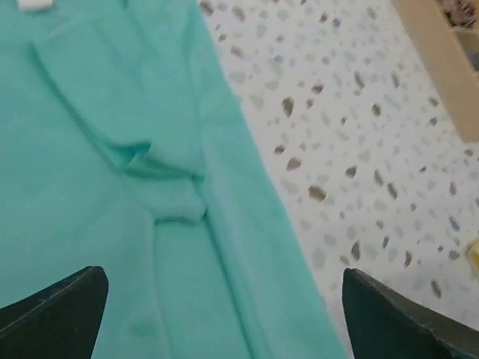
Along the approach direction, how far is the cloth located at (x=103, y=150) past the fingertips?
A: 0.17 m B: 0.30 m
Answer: A: 0.17 m
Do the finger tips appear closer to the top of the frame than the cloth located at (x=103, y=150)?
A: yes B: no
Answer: B: no
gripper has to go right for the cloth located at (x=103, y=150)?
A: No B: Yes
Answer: A: No
